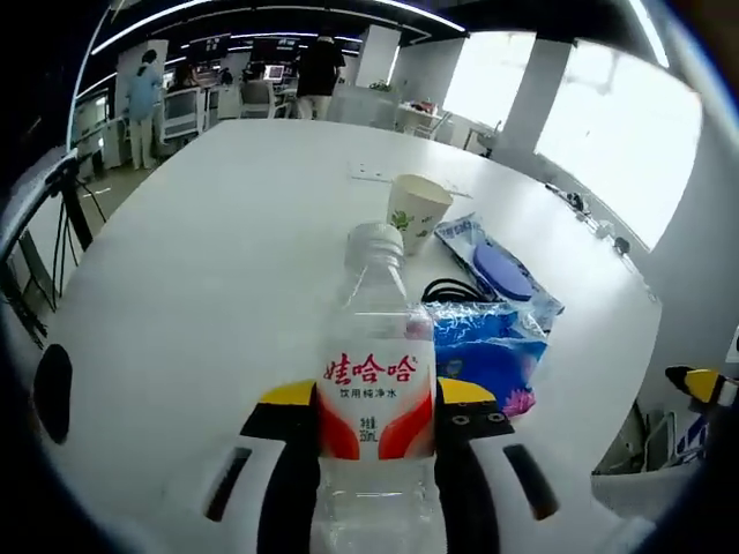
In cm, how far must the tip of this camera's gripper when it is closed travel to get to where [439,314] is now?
8.7

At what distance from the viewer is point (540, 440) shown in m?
0.15

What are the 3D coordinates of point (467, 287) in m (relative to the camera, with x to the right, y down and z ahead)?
(0.100, 0.015, 0.258)

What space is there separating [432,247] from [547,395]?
244mm

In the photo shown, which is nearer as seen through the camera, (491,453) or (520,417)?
(491,453)

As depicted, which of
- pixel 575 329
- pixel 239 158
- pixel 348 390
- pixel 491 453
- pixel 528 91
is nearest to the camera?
pixel 491 453

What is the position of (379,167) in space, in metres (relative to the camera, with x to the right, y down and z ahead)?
(0.006, -0.240, 0.515)

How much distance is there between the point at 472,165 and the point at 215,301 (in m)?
0.94

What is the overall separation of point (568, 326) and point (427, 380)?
0.34m

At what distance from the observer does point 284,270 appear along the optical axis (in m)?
0.24

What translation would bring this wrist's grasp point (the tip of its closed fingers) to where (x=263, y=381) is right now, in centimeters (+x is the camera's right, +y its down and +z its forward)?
(-8.1, 2.9, 3.0)

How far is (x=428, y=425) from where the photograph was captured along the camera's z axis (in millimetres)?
78

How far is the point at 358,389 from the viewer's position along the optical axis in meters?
0.08

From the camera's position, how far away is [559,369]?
22.0 cm

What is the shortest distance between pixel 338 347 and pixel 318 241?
0.712 feet

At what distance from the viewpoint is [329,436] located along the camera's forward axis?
7.8 centimetres

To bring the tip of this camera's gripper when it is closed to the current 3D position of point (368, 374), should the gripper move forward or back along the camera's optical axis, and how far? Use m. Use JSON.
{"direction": "back", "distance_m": 0.046}

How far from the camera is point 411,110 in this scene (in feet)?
9.69

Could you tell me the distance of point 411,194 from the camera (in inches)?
9.61

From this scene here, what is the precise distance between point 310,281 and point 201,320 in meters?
0.11

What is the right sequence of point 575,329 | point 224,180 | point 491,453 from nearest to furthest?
point 491,453, point 575,329, point 224,180

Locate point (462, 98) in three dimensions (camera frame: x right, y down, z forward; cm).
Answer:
(147.4, -302.0, 320.1)

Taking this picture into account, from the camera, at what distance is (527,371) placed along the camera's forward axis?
0.550ft

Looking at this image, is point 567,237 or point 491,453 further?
point 567,237

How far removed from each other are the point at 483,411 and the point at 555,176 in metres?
2.86

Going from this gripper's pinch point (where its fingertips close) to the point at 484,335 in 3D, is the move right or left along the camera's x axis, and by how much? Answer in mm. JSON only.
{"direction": "right", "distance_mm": 94}

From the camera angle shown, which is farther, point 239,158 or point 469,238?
point 239,158
